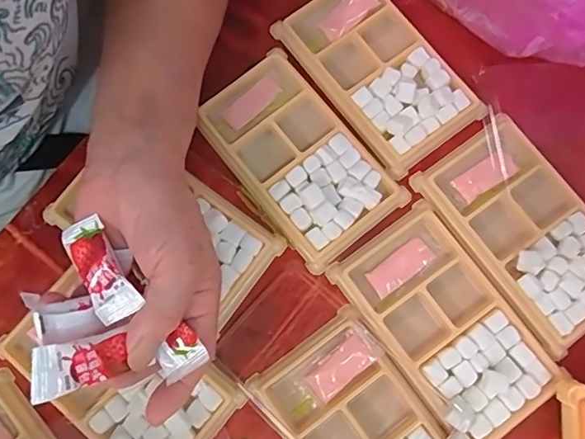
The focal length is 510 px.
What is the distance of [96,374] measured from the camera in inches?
9.88

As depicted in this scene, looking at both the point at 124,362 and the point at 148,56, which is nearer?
the point at 124,362

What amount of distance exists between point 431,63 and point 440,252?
0.416 ft

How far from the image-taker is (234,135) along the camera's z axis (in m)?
0.339

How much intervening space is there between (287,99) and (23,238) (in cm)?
19.6

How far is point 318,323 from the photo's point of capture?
317 mm

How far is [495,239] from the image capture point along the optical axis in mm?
332

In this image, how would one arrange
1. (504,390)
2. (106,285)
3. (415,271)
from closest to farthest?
(106,285), (504,390), (415,271)

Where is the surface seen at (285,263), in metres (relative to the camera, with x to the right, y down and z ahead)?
(-0.004, 0.028, 0.326)

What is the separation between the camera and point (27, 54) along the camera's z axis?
0.245 m

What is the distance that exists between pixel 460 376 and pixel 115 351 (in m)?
0.194

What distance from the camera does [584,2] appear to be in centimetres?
27.6

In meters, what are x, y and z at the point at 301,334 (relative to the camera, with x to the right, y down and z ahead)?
(0.006, 0.071, 0.317)

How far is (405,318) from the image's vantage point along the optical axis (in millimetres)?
319

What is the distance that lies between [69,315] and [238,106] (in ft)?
0.561

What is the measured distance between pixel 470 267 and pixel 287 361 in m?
0.127

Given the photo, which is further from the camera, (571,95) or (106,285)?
(571,95)

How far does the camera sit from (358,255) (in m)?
0.327

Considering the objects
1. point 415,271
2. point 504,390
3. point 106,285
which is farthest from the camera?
point 415,271

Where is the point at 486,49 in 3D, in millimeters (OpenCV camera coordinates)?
(131, -115, 346)

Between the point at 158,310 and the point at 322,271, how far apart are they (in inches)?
4.29

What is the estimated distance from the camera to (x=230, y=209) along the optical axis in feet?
1.072
